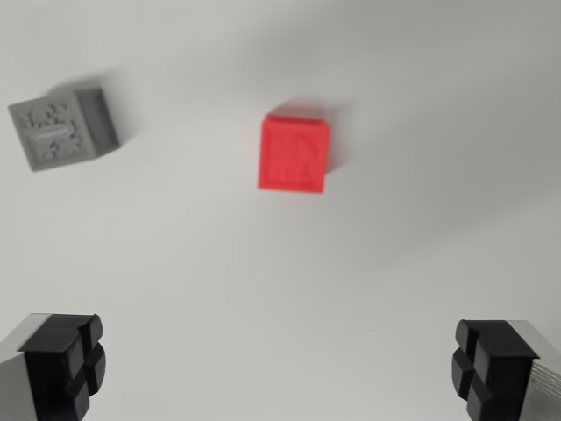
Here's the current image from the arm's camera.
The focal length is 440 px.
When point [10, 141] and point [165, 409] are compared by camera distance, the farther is point [165, 409].
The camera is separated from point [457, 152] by 39.8 centimeters.
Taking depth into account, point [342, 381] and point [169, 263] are 21.9 centimeters apart.
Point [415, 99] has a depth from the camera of 38.6 centimeters.
